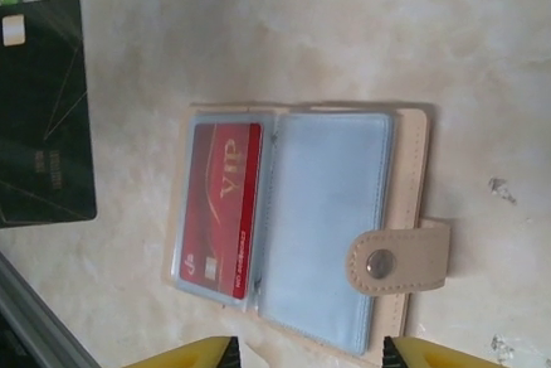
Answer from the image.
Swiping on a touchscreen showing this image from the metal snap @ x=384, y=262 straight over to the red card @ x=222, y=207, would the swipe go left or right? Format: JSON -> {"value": "left"}
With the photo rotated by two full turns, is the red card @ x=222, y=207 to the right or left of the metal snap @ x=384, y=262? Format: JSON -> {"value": "left"}
